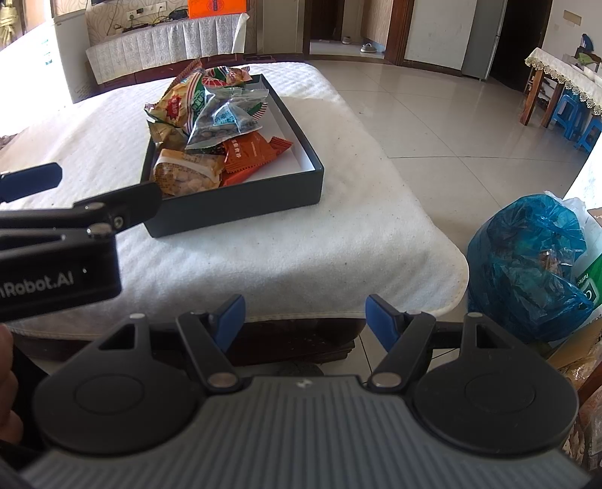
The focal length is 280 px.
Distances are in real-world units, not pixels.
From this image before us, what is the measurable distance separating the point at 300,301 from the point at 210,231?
0.101 meters

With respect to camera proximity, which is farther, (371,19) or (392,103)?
(371,19)

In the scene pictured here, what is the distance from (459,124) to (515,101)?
5.881 ft

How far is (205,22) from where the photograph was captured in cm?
138.4

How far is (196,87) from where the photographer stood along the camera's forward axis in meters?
0.273

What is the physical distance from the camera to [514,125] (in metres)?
1.713

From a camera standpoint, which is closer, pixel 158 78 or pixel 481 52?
pixel 158 78

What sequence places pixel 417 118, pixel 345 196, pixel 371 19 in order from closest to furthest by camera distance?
1. pixel 345 196
2. pixel 417 118
3. pixel 371 19

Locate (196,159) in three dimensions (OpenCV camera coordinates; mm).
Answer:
(-109, -72, 259)

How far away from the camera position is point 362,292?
229 mm

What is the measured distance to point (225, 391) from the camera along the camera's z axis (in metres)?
0.054

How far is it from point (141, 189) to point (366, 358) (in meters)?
0.652

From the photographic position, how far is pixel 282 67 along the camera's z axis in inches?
22.62

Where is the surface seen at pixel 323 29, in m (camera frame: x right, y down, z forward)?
(0.229, -2.587, 2.897)

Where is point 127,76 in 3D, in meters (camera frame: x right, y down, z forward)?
(-1.311, -1.138, 1.507)

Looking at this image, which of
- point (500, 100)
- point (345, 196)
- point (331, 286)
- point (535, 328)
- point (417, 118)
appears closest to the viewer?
point (331, 286)

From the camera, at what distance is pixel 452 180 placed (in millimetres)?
1090

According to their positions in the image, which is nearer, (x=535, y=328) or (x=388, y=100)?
(x=535, y=328)

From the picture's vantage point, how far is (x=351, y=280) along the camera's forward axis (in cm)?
22.6

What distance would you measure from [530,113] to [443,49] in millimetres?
1156

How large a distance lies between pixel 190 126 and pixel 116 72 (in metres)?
2.002

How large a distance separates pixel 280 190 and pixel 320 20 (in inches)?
144.36

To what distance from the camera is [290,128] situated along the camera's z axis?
0.320m
